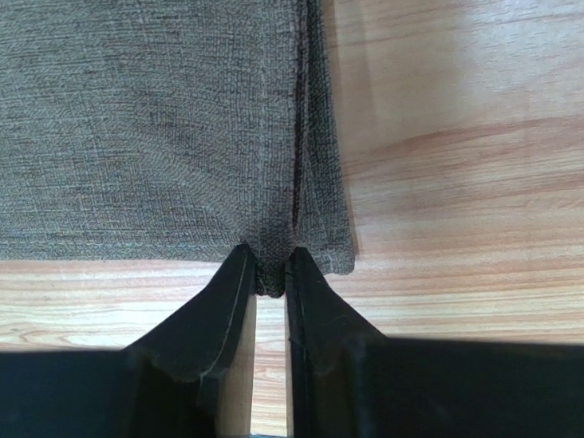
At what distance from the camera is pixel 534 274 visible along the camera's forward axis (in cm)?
15.5

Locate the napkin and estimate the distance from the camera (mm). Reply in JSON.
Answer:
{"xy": [29, 80], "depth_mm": 140}

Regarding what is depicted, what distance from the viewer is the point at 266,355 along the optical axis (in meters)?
0.212

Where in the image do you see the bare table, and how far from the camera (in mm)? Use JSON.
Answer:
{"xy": [543, 92], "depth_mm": 117}

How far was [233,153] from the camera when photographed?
14.4 centimetres

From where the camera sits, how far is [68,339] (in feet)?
0.777

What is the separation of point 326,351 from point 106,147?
105mm

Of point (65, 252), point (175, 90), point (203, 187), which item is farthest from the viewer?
point (65, 252)

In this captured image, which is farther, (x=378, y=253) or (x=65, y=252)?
(x=65, y=252)

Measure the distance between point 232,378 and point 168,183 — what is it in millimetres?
84

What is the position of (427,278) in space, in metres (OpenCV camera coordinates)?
(0.042, 0.019, 0.164)

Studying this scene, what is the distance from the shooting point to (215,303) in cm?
10.0

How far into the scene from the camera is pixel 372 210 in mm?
150

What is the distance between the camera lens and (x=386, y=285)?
17.0 centimetres

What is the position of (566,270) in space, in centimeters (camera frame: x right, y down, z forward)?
(7.9, 1.5, 15.1)

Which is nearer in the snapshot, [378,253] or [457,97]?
[457,97]

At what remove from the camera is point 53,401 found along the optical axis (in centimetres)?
3.2

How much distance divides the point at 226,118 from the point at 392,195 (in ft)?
0.167

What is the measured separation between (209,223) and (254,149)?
36mm
